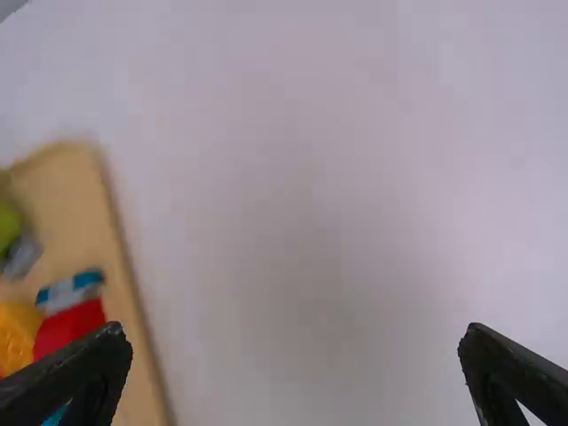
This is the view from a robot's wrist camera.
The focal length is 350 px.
**How much approach distance remains between the fingertips and the red block at (72, 327), in cm? Format: JSON**
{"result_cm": 8.8}

**State whether the red block at (72, 327) appears left or right of the gripper. Format: JSON**
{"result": "left"}

**Along the tool's pointing axis, how far past the tip is the yellow block at (16, 337), in cm? Format: JSON**
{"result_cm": 9.4}

**Would you need to slide right to line up with the yellow block at (16, 337)? Format: JSON**
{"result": false}

